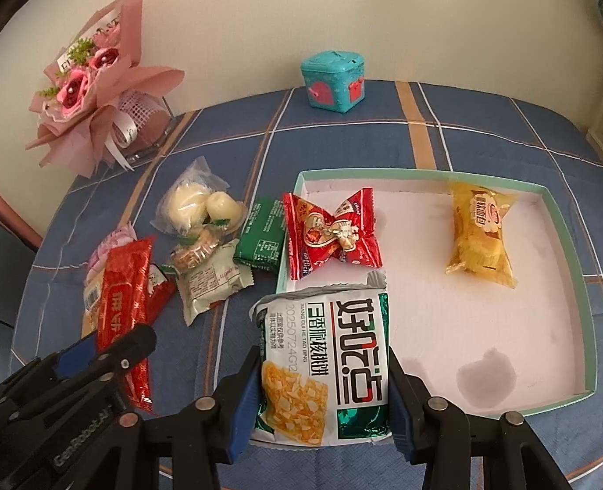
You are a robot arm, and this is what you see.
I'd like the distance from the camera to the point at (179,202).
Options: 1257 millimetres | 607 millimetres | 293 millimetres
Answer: 293 millimetres
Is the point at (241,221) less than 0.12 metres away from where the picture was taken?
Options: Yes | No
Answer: No
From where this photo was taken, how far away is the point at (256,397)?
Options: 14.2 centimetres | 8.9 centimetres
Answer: 8.9 centimetres
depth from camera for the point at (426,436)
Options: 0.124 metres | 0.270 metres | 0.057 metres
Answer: 0.057 metres
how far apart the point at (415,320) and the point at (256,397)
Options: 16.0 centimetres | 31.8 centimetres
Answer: 16.0 centimetres
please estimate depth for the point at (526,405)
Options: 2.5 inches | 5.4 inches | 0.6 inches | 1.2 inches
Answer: 5.4 inches
